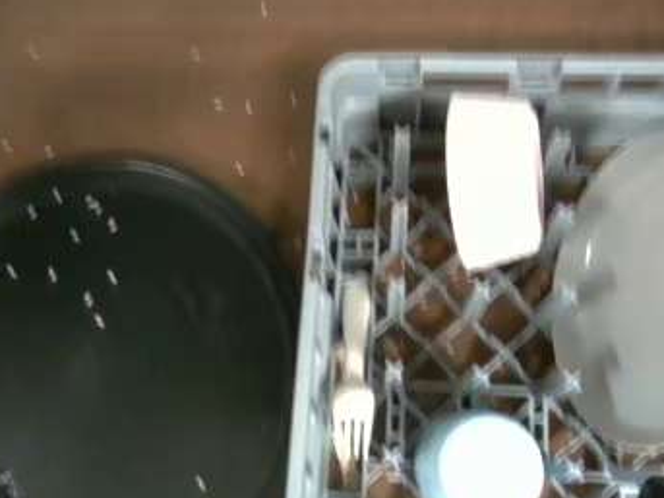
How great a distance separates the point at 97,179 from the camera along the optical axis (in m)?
0.544

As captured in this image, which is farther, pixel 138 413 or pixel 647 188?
pixel 138 413

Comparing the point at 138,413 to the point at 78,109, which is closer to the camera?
the point at 138,413

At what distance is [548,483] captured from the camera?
0.436 m

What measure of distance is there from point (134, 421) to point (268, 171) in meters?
0.230

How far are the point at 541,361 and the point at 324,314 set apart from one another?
17.0 centimetres

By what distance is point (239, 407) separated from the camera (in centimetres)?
46.6

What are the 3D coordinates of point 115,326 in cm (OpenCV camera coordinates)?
(-17.4, 6.2, 49.8)

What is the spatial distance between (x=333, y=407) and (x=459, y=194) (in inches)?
6.67

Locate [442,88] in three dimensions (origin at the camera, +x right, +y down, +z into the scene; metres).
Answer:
(0.082, -0.119, 0.474)

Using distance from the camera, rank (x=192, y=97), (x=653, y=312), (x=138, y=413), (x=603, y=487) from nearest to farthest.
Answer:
(x=653, y=312) → (x=603, y=487) → (x=138, y=413) → (x=192, y=97)

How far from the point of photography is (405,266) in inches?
19.43

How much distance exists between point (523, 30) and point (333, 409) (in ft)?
1.225

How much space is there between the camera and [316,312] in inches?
15.82

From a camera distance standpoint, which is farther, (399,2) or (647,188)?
(399,2)

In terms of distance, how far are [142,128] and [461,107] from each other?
301 millimetres

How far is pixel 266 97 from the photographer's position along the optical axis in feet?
1.854

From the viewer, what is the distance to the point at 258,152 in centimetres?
54.7

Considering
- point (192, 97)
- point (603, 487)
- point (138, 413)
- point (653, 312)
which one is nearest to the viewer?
point (653, 312)

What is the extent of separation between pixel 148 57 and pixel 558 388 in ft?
1.500

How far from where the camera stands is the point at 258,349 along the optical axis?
1.578 feet

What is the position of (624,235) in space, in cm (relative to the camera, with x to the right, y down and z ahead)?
(19.5, -0.9, 42.3)

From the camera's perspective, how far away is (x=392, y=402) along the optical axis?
0.451 metres
